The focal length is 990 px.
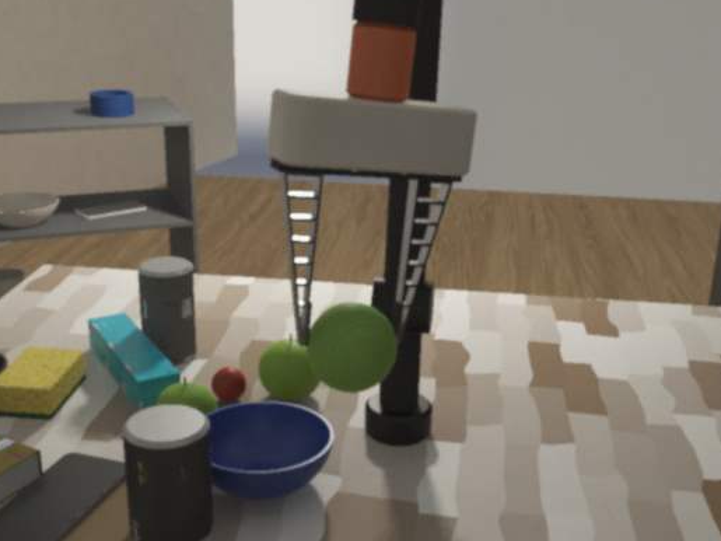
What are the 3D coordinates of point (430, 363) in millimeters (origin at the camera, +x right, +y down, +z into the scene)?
(88, 117, 1234)

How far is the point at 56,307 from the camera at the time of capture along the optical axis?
4.536 feet

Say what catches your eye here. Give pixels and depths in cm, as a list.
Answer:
- can (168, 306): 118.2 cm
- sponge (37, 383): 107.7 cm

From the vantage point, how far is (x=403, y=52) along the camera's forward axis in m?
0.61

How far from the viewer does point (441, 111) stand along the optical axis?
2.063 feet

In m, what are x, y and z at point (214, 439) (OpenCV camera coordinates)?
(-0.146, 0.170, 0.989)

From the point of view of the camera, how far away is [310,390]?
1113mm

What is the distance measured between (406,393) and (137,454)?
12.32 inches

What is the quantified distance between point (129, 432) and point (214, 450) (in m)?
0.16

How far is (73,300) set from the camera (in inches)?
55.46

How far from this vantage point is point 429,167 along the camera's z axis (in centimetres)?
63.6

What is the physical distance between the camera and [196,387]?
1.03 m

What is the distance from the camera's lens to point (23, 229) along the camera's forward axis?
2253 mm

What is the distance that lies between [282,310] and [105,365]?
283 millimetres

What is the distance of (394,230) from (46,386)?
417 millimetres
